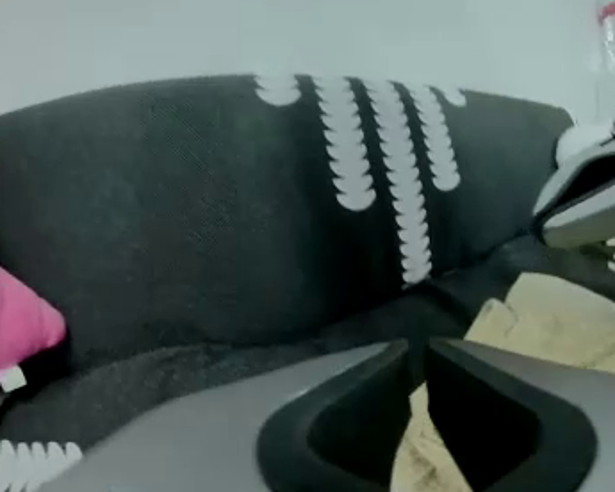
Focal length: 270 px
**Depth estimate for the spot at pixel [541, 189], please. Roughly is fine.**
35 cm

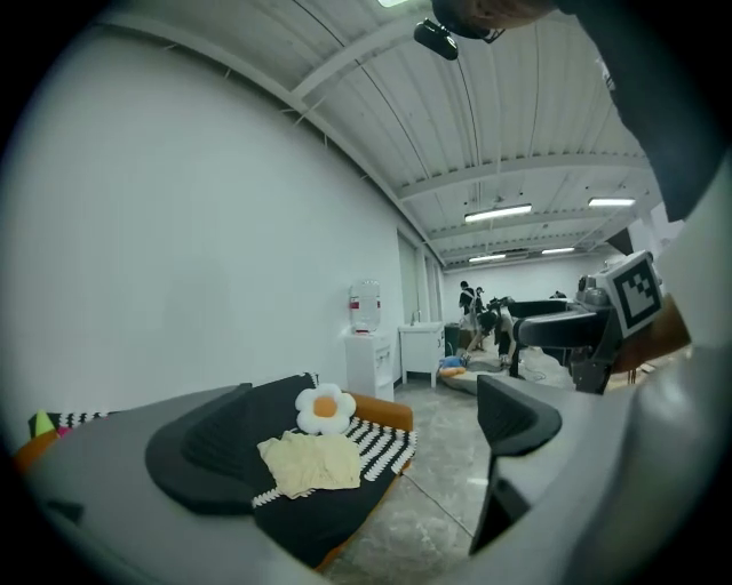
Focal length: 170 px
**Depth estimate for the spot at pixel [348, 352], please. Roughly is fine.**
138 cm

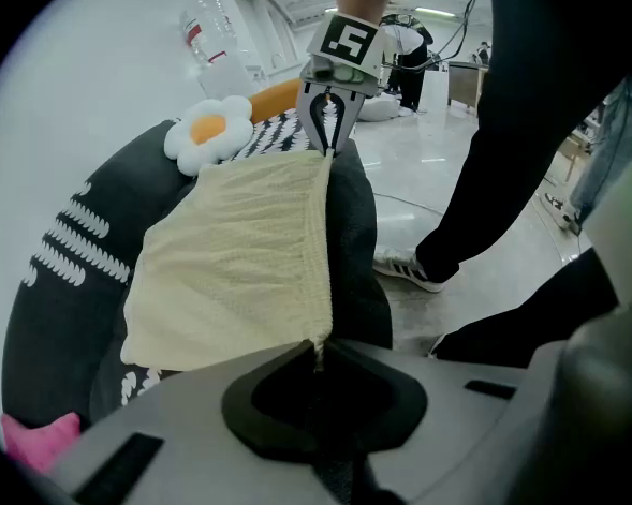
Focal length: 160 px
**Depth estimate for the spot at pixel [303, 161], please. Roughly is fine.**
25 cm

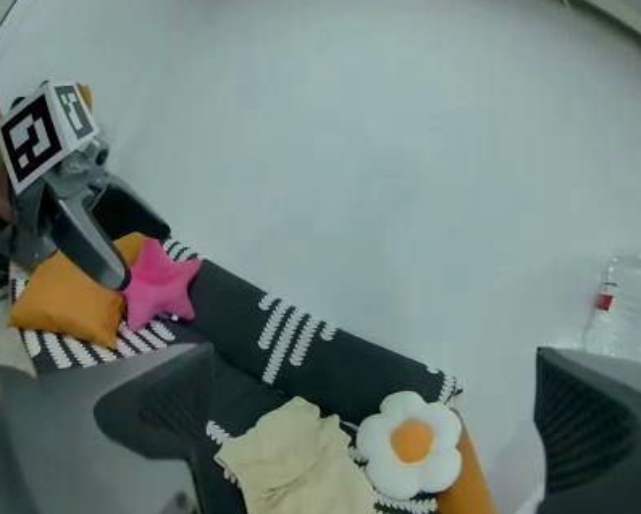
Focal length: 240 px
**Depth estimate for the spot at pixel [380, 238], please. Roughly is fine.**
85 cm

